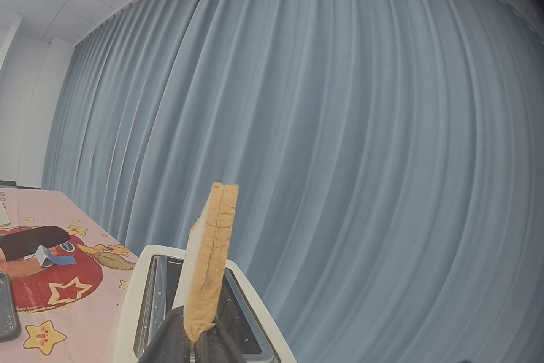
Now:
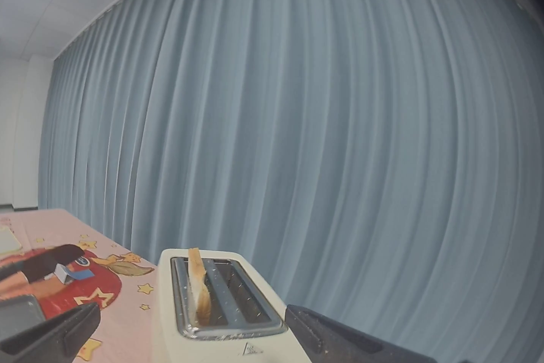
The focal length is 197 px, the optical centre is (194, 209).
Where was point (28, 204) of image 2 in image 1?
[32, 184]
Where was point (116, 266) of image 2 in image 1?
[102, 257]
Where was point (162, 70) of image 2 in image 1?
[180, 65]
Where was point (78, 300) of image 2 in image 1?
[52, 287]
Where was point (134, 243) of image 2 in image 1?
[129, 237]
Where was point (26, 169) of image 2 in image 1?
[34, 149]
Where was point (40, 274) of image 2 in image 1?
[20, 253]
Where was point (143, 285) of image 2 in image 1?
[125, 281]
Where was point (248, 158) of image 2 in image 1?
[257, 164]
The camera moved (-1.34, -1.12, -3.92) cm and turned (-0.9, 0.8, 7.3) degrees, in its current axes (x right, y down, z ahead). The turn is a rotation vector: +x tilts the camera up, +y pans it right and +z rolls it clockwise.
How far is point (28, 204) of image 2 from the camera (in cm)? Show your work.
Match in image 1: (32, 184)
Lens distortion: too large to triangulate
Depth by eye ≈ 288.0 cm
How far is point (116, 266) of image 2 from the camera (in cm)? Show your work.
Match in image 1: (102, 257)
Lens distortion: too large to triangulate
Depth by eye ≈ 50.2 cm
